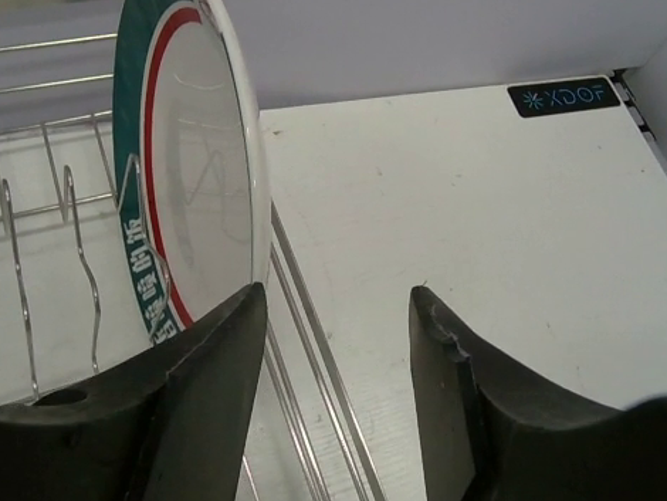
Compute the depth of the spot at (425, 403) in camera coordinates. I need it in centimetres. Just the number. 12
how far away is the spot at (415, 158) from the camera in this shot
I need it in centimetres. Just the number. 43
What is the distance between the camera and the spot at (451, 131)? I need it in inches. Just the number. 17
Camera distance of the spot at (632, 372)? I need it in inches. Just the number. 15
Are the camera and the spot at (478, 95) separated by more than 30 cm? yep
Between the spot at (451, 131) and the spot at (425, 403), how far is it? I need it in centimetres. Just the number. 36
